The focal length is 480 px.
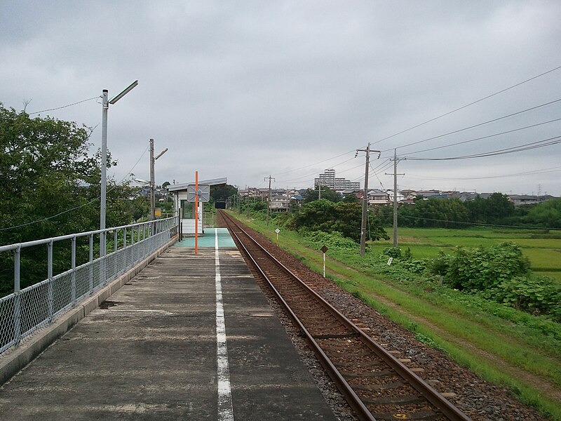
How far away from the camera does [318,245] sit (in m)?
33.2

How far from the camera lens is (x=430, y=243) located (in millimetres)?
46094

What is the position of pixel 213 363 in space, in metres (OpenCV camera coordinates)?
(-0.88, 2.01, 6.30)

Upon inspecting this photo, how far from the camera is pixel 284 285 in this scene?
14812 mm

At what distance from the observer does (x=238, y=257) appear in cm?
2167

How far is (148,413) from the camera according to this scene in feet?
15.4

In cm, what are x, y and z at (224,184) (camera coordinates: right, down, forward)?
(-385, -179, 3281)

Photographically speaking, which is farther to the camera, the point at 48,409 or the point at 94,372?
the point at 94,372

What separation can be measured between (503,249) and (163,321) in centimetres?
1413

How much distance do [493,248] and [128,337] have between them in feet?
49.9

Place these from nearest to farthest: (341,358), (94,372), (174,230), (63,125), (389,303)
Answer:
(94,372), (341,358), (389,303), (63,125), (174,230)

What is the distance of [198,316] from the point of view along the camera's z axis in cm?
912

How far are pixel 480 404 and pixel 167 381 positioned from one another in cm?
363

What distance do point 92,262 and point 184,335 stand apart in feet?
10.3

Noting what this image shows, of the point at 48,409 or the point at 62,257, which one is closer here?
the point at 48,409

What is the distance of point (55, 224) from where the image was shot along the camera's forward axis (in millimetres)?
17281

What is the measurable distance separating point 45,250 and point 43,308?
11768mm

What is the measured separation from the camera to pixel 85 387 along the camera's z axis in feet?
17.5

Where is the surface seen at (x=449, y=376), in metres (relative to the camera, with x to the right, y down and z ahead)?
(2.29, 2.25, 6.52)

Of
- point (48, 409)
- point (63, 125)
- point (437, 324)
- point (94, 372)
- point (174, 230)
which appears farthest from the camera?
point (174, 230)

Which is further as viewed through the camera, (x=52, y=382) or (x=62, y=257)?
(x=62, y=257)

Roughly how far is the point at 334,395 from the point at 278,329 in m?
2.99

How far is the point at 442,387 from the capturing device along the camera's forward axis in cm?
602
